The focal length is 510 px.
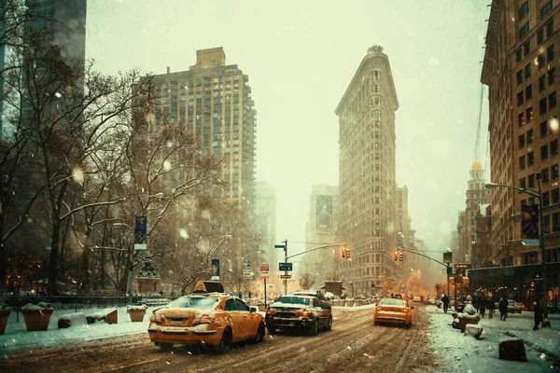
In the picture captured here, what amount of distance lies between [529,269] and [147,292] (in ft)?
154

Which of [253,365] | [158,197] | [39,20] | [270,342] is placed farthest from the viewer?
[158,197]

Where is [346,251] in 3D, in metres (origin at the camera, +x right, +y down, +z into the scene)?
(6.09, 5.92, 46.84)

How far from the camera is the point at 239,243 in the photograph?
7431cm

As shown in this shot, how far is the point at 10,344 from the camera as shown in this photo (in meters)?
14.0

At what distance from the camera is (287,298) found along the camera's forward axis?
20438 mm

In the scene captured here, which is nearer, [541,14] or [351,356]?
[351,356]

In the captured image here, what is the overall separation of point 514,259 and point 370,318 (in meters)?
38.5

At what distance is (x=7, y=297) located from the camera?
3100 cm

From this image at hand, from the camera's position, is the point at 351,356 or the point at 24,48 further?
the point at 24,48

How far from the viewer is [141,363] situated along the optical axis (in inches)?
436

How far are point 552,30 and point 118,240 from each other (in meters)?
57.5

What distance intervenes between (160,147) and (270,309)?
2732cm

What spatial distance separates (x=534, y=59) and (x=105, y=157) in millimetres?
51329

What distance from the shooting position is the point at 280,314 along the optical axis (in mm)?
19125

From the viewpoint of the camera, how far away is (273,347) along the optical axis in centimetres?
1475

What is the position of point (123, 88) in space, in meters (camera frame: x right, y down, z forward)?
(-11.17, -7.04, 36.69)

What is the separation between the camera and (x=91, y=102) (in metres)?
35.5

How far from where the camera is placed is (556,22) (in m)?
58.3

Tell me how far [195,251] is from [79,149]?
3228 cm

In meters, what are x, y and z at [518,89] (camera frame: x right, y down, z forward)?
(30.85, -12.62, 66.44)

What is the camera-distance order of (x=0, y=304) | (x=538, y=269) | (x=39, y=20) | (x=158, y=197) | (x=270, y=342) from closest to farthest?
(x=270, y=342) → (x=0, y=304) → (x=39, y=20) → (x=158, y=197) → (x=538, y=269)

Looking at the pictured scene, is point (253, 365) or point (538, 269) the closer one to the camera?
point (253, 365)
